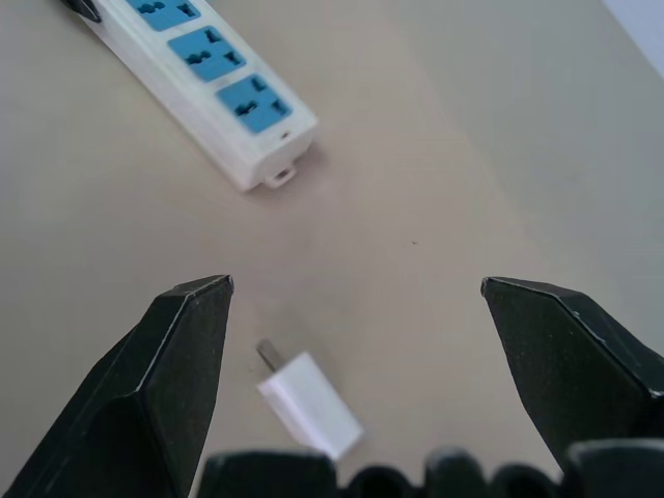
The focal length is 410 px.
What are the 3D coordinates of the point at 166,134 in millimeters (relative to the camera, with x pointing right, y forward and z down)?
(-93, 237, -66)

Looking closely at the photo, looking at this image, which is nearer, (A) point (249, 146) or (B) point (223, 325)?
(B) point (223, 325)

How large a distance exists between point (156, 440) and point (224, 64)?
0.689 feet

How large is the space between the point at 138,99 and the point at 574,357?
252 millimetres

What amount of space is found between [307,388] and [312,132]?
5.43 inches

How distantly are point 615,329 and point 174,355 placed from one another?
0.240 ft

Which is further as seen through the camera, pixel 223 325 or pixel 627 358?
pixel 223 325

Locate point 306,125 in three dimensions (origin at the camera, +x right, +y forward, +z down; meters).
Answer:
(-0.011, 0.227, -0.069)

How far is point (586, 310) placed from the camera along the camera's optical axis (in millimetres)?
71

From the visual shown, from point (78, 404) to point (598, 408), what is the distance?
79mm

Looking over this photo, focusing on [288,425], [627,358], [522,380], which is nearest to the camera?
[627,358]

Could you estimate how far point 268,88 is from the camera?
0.227 meters

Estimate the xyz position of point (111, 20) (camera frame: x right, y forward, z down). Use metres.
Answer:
(-0.116, 0.218, -0.123)

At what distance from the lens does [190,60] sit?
0.726ft

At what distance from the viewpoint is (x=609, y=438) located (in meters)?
0.063

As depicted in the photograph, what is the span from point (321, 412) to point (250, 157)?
0.129m

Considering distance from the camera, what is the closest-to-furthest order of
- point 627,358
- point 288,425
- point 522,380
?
point 627,358 → point 522,380 → point 288,425

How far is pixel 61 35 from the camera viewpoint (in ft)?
0.773

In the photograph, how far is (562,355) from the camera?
72 mm

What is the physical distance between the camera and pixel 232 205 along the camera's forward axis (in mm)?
235

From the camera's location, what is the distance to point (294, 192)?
253 millimetres

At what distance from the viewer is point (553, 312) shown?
75mm

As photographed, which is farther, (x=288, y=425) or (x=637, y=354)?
(x=288, y=425)
